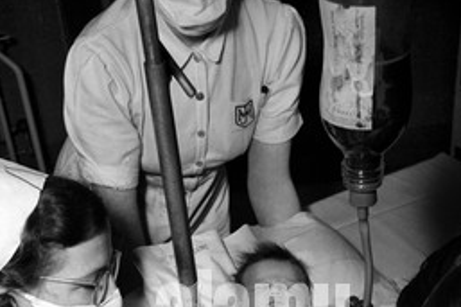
How far from the camera would you say the eyeglasses at x=97, y=282 is? Use a full sentence. Answer: The eyeglasses at x=97, y=282 is at a depth of 1.64 m.
